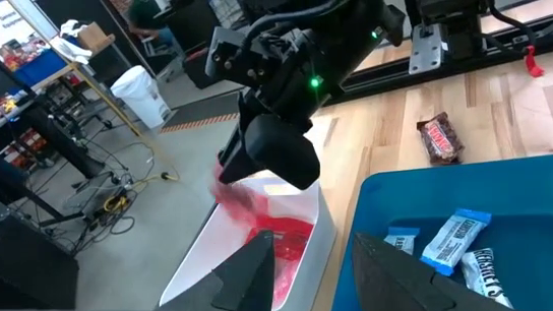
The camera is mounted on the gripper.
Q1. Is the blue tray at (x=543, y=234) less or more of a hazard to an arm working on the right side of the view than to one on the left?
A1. more

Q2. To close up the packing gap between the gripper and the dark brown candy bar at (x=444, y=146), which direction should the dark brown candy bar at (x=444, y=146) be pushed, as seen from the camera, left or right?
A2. left

